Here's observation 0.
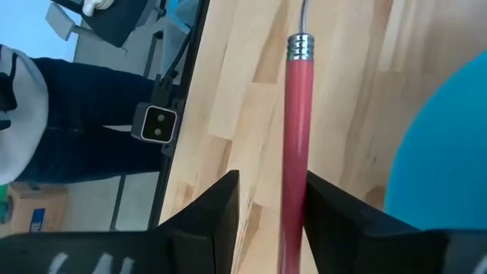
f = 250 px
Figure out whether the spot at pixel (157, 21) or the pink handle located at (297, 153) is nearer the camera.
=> the pink handle located at (297, 153)
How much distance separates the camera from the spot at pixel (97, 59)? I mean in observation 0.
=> ~217.5 centimeters
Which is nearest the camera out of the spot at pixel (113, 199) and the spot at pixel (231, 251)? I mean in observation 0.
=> the spot at pixel (231, 251)
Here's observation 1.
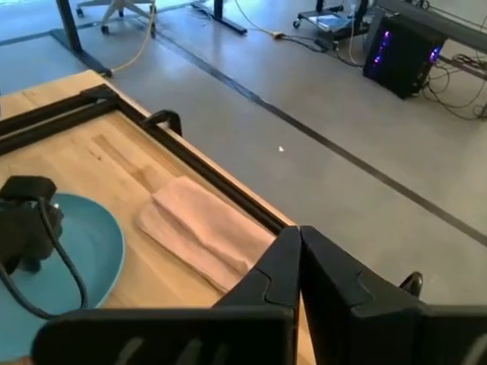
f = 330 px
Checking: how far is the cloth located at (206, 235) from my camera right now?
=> ~55.0 centimeters
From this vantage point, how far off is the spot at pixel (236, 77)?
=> ~264.4 centimeters
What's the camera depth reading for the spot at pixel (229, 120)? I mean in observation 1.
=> ~223.3 centimeters
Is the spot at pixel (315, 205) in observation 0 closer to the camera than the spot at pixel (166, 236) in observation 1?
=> yes
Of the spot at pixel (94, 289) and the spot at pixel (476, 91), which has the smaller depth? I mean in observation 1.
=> the spot at pixel (94, 289)
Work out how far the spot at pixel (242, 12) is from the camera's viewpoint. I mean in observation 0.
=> ~30.3 centimeters
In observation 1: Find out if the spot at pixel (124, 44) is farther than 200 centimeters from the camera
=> yes
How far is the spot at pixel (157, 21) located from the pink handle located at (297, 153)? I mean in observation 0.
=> ~177.5 centimeters
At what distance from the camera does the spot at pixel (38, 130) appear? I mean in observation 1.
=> ~68.8 centimeters
